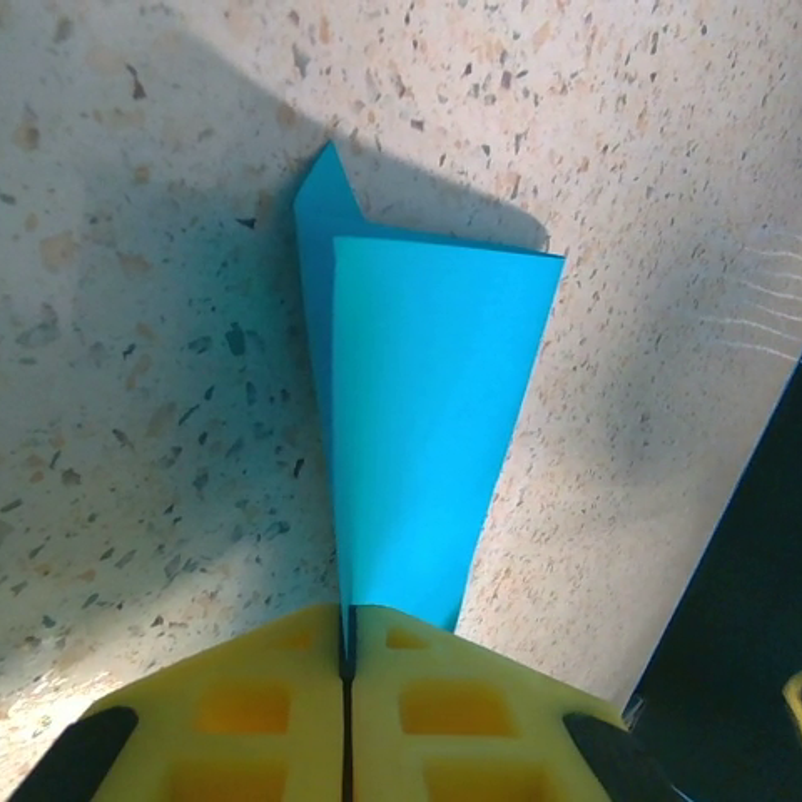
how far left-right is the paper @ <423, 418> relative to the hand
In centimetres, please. Right 1.3 cm.
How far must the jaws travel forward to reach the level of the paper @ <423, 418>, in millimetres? 38 mm.
